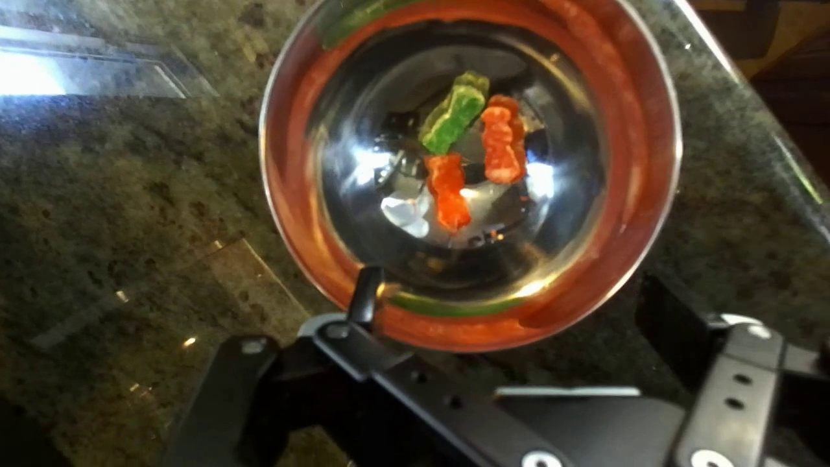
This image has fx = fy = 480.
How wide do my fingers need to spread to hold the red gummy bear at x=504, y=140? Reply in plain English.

0.016 m wide.

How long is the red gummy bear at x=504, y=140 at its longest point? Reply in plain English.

It's 0.034 m long.

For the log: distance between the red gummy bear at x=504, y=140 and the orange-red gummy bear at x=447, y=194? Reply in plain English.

approx 0.031 m

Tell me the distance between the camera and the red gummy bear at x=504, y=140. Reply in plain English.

Close to 0.186 m.

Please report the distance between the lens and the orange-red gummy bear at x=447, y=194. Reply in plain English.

0.194 m from the camera.

